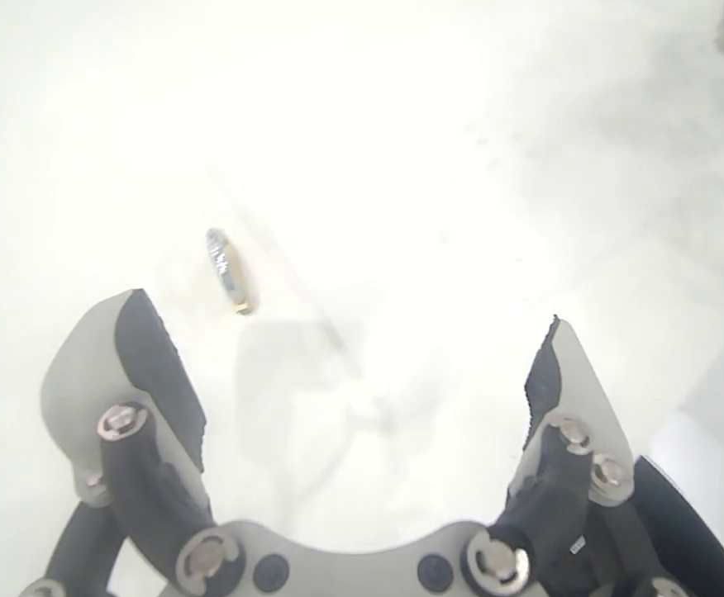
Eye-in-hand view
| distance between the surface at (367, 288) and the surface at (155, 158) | 15.5 cm |
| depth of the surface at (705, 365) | 30.1 cm |
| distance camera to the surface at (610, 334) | 28.5 cm |
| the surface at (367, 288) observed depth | 25.6 cm |
